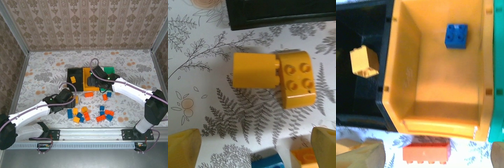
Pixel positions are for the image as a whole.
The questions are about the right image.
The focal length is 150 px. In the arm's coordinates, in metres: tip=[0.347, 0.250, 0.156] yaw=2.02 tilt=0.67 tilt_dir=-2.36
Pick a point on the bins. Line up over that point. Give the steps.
Bins: pixel (487, 77)
Where the gripper would land: (457, 134)
Error right in the image ≈ 0.038 m
Error up in the image ≈ 0.060 m
Image right, in the arm's axes = (cos(yaw), sin(yaw)) = (cos(2.02), sin(2.02)) = (-0.434, 0.901)
Image up, in the arm's axes = (-sin(yaw), cos(yaw)) = (-0.901, -0.434)
Move = error right × image right + error up × image up = 0.038 × (-0.434, 0.901) + 0.060 × (-0.901, -0.434) = (-0.071, 0.008) m
Goal = tip + move = (0.347, 0.250) + (-0.071, 0.008) = (0.276, 0.258) m
Length of the move = √((-0.071)² + 0.008²) = 0.071 m
Already lined up (within 0.02 m)? 0.071 ≥ 0.02, so no
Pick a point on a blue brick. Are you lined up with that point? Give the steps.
Blue brick: pixel (456, 35)
Where the gripper would land: (457, 134)
Error right in the image ≈ 0.004 m
Error up in the image ≈ 0.141 m
Image right, in the arm's axes = (cos(yaw), sin(yaw)) = (cos(2.02), sin(2.02)) = (-0.434, 0.901)
Image up, in the arm's axes = (-sin(yaw), cos(yaw)) = (-0.901, -0.434)
Move = error right × image right + error up × image up = 0.004 × (-0.434, 0.901) + 0.141 × (-0.901, -0.434) = (-0.129, -0.058) m
Goal = tip + move = (0.347, 0.250) + (-0.129, -0.058) = (0.218, 0.192) m
Length of the move = √((-0.129)² + (-0.058)²) = 0.141 m
Lined up (within 0.02 m)? 0.141 ≥ 0.02, so no
